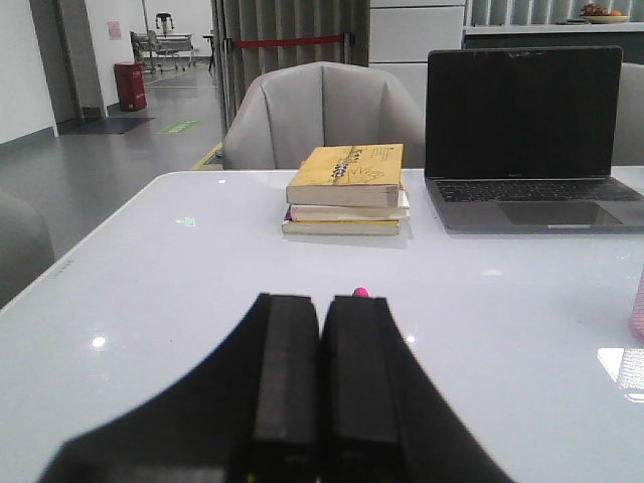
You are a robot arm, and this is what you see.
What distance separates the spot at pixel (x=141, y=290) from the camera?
52.3 centimeters.

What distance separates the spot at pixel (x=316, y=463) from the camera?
6.9 centimeters.

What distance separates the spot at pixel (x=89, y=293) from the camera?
52.1 centimeters.

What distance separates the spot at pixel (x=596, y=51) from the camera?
77.4 centimeters.

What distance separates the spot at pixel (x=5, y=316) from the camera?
48.2 centimeters.

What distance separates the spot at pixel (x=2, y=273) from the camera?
69.7 centimeters.

